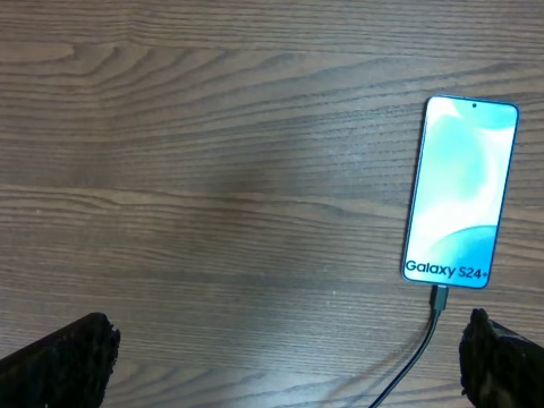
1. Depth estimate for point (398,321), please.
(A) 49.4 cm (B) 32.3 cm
B
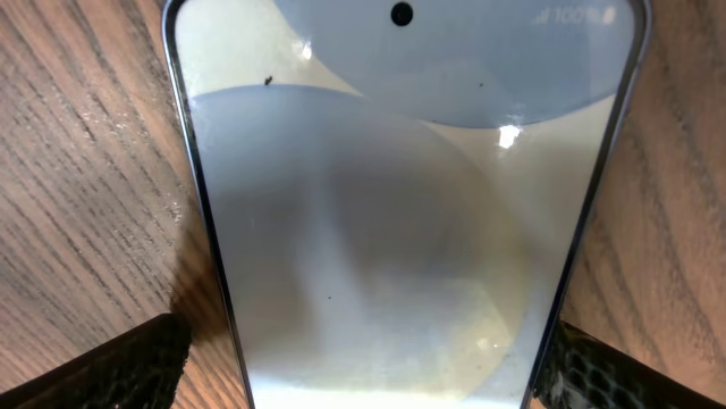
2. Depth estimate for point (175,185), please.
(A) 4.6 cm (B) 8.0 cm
B
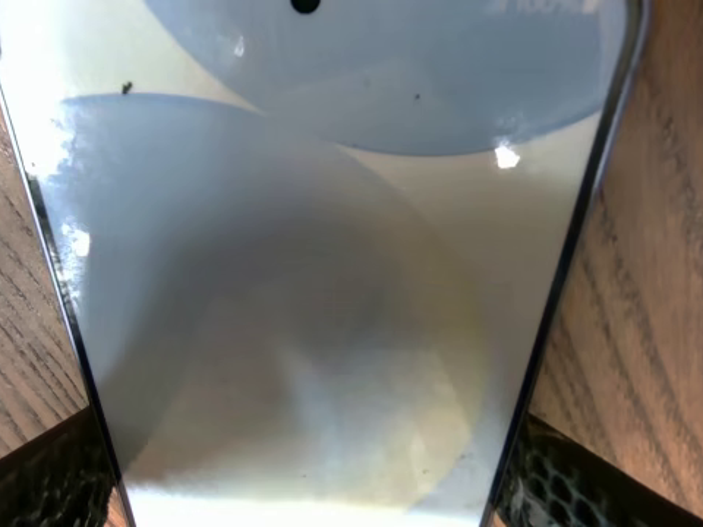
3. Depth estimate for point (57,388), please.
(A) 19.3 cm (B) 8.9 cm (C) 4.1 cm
B
